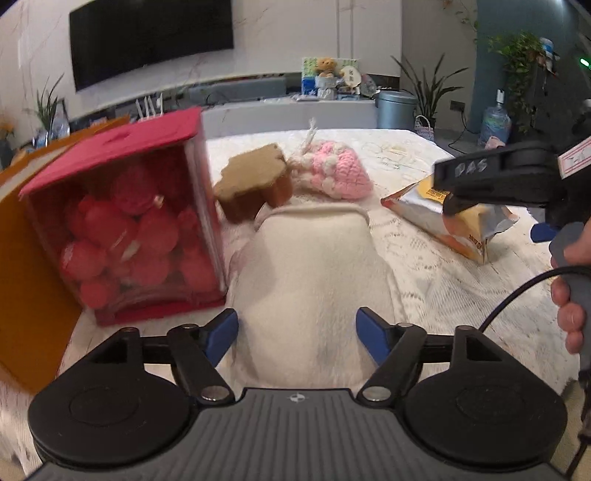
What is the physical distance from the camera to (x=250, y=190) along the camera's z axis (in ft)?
0.761

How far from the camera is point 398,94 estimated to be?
4.313 feet

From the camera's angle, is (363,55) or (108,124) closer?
(108,124)

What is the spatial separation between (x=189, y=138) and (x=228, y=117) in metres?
1.522

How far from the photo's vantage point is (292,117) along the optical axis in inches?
57.98

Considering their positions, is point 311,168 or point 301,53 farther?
point 301,53

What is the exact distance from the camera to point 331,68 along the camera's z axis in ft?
4.740

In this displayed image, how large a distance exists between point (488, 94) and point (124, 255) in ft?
8.647

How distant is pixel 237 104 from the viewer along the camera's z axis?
1.490 metres

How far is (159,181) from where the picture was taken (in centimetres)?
12.3

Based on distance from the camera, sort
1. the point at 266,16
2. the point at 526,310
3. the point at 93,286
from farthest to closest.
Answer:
the point at 266,16, the point at 526,310, the point at 93,286

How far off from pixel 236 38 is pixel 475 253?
5.812ft

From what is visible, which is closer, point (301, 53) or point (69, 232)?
point (69, 232)

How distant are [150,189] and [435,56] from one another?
2.202m

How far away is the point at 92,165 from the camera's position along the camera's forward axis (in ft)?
0.317

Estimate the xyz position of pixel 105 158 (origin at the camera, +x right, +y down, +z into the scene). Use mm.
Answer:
(-88, -41, 100)

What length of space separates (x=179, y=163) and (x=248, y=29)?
1.747 m

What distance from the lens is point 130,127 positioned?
0.524ft

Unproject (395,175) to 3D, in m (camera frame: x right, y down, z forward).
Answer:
(0.138, -0.100, 0.355)

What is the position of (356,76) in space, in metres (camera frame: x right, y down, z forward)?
(0.386, -1.099, 1.492)

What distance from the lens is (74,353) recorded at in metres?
0.136

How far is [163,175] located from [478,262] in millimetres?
248

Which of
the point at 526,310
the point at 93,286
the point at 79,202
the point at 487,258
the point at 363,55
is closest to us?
the point at 79,202
